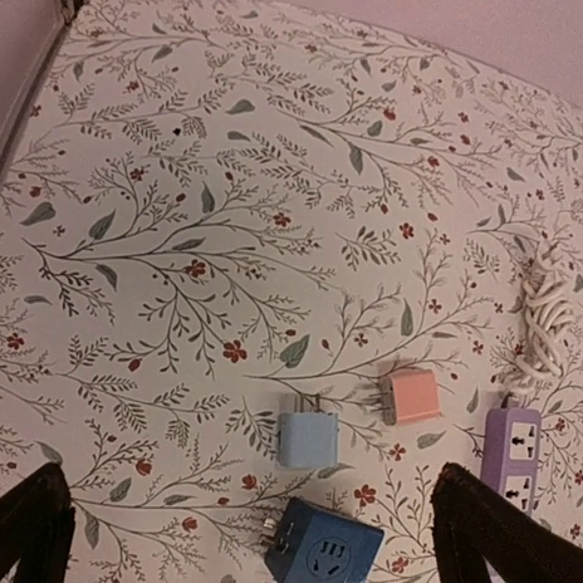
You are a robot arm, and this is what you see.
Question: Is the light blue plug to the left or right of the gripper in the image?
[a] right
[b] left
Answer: a

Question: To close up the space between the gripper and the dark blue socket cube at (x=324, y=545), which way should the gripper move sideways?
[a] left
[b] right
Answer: b

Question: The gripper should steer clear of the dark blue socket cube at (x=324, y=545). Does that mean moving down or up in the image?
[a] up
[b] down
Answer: a

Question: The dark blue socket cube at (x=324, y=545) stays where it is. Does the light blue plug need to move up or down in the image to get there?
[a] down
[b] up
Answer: a

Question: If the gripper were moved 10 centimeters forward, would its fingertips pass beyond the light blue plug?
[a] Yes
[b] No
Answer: b

